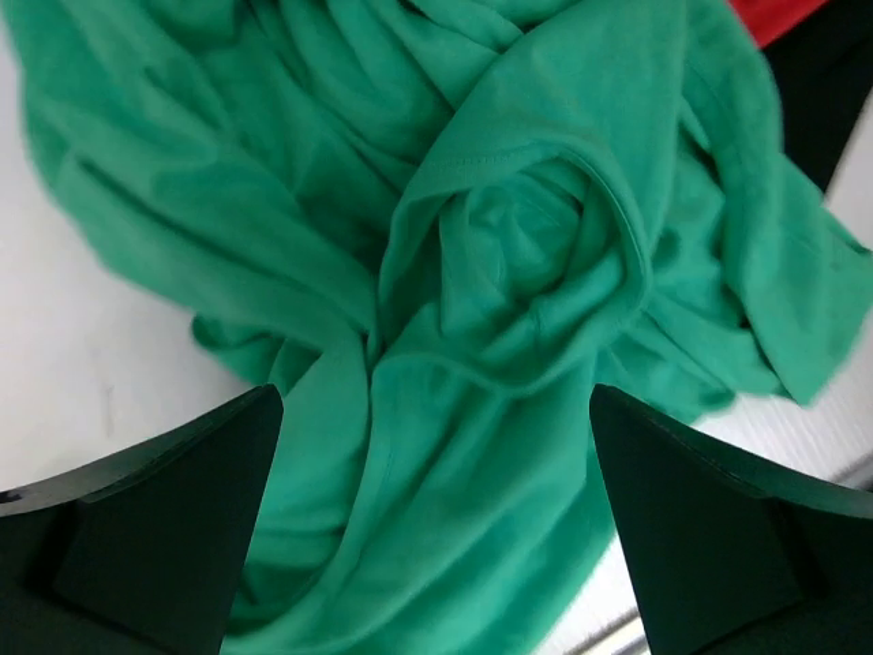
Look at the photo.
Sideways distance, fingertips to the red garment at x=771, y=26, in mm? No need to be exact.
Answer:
122 millimetres to the right
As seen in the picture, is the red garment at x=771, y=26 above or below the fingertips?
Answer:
above
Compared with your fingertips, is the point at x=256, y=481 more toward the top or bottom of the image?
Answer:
bottom
